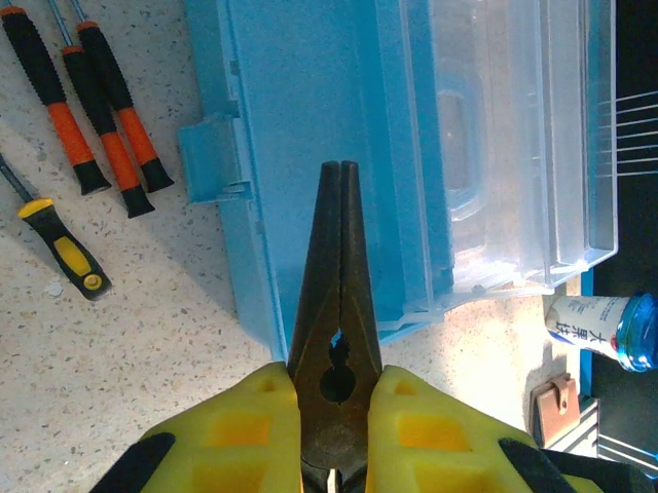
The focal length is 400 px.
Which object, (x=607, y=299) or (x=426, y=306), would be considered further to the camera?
(x=607, y=299)

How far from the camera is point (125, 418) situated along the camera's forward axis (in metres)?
0.24

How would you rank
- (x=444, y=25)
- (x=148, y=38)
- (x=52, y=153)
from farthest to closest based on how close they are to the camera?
(x=444, y=25) → (x=148, y=38) → (x=52, y=153)

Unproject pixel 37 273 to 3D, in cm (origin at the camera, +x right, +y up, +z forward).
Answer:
(-15.7, -1.5, 21.3)

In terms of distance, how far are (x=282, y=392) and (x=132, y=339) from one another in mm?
201

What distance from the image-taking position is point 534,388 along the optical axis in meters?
0.53

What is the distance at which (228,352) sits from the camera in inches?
11.00

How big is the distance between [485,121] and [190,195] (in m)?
0.34

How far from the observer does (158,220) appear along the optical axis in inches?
9.75

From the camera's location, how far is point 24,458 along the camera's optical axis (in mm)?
215

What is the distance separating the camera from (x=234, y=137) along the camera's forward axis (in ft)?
0.65

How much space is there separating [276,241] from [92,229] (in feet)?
0.38

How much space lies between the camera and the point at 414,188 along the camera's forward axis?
25.3 centimetres

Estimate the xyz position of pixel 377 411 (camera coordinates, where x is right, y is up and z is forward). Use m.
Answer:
(0.009, -0.029, 0.070)

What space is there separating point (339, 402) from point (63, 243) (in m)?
0.19

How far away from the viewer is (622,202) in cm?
59.8

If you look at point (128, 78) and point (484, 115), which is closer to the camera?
point (128, 78)
